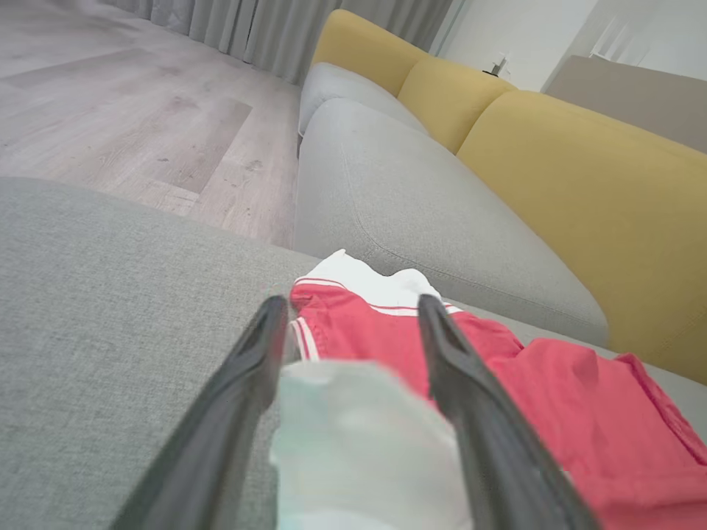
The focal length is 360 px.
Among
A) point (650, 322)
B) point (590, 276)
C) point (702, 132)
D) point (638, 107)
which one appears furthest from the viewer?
point (638, 107)

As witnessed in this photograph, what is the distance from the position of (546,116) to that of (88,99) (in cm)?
154.1

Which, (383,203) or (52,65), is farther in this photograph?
(52,65)

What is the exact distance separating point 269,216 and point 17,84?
3.073 ft

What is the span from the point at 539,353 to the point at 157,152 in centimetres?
124.5

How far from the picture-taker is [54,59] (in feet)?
4.654

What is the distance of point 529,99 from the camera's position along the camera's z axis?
1.260m

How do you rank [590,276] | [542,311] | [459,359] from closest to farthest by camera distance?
[459,359] < [542,311] < [590,276]

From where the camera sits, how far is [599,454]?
0.232 m

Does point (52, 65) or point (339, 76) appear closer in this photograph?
point (52, 65)

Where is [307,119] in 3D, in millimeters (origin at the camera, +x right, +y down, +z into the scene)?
(-192, -606, 1520)

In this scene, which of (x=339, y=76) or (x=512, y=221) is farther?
(x=339, y=76)

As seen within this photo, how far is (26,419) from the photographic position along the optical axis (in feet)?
0.435

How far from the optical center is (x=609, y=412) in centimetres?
28.6

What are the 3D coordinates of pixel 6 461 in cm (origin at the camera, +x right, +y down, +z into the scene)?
(-12.5, 7.1, 11.9)

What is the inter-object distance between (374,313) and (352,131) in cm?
80.0

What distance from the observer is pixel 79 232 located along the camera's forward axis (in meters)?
0.235

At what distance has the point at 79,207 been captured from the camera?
10.30 inches

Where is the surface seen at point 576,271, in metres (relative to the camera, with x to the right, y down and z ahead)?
(0.510, 0.014, 0.822)

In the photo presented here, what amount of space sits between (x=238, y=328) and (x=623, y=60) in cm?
201.7

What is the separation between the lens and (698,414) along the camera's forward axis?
389 mm

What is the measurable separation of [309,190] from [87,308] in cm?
65.6

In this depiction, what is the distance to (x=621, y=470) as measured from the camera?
0.231 m
